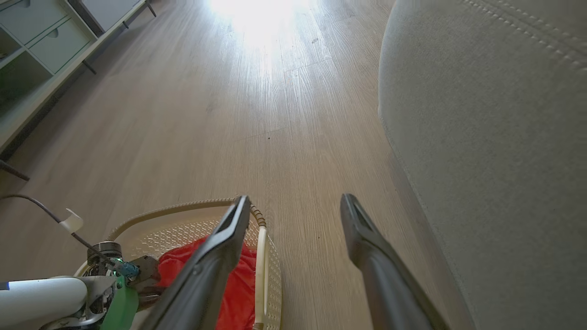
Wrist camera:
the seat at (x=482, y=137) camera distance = 0.186 meters
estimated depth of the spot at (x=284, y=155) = 0.580 meters
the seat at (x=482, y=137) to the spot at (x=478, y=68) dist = 0.057 meters
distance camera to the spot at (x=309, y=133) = 0.603 meters
